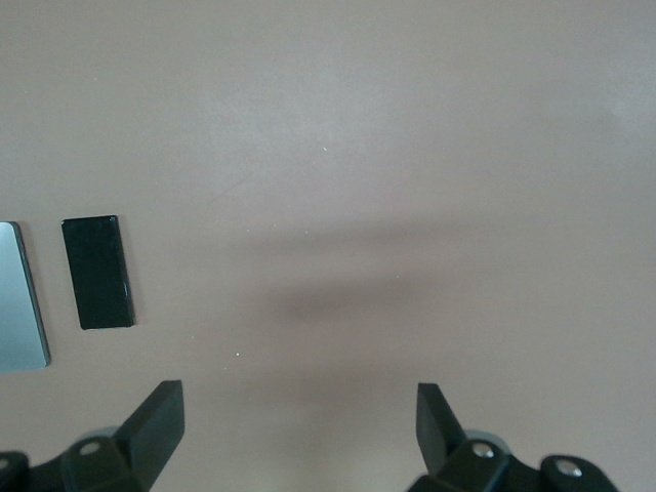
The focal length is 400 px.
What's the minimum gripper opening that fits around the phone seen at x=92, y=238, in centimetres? Approx. 7.4 cm.
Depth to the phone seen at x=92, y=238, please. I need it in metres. Approx. 0.532 m.
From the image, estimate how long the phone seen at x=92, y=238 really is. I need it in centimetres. Approx. 15.6 cm.
